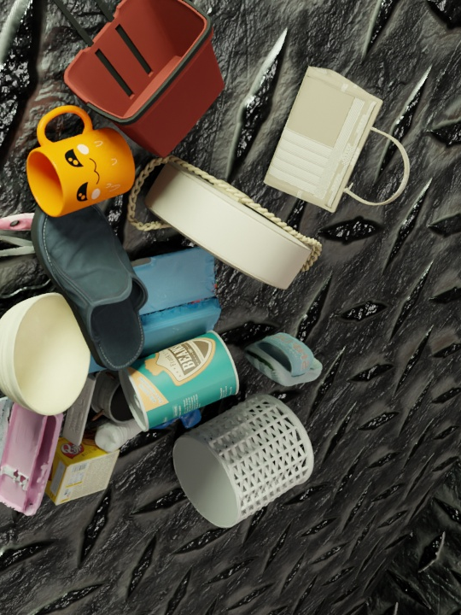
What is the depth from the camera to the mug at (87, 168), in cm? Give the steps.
Edges: (65, 104), (65, 215)
Actual size across the line of sight ≈ 12.4 cm
Size in pixels = 215 − 104 = 111 px
Focal length ≈ 780 px
Distance from the camera = focal length × actual size / size in pixels = 780 × 12.4 / 111 = 87.1 cm
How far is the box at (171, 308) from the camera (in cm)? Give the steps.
Edges: (206, 251), (139, 356)
Actual size across the line of sight ≈ 17.4 cm
Size in pixels = √((206 − 139)² + (356 − 251)²) = 125 px
Distance from the camera = focal length × actual size / size in pixels = 780 × 17.4 / 125 = 108.6 cm
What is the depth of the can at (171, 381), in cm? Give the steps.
Edges: (126, 402), (232, 358)
Actual size across the line of sight ≈ 16.4 cm
Size in pixels = √((232 − 126)² + (402 − 358)²) = 115 px
Distance from the camera = focal length × actual size / size in pixels = 780 × 16.4 / 115 = 111.2 cm
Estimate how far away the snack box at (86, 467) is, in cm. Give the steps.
Edges: (46, 495), (118, 451)
Actual size across the line of sight ≈ 13.2 cm
Size in pixels = √((118 − 46)² + (495 − 451)²) = 84 px
Distance from the camera = focal length × actual size / size in pixels = 780 × 13.2 / 84 = 122.6 cm
